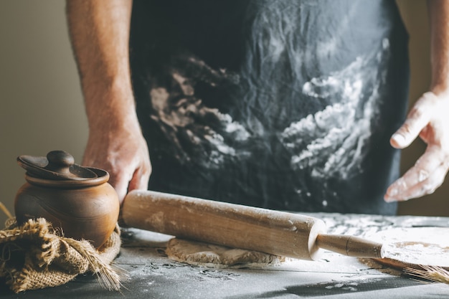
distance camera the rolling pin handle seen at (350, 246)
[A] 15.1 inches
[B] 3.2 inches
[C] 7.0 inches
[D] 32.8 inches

D

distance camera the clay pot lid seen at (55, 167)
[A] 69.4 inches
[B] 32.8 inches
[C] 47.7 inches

B

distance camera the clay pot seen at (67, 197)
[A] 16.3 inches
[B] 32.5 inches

B

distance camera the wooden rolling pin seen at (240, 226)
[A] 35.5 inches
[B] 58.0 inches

A

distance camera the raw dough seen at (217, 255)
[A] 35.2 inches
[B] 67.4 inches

A

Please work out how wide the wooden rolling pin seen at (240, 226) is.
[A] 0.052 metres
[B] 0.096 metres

A

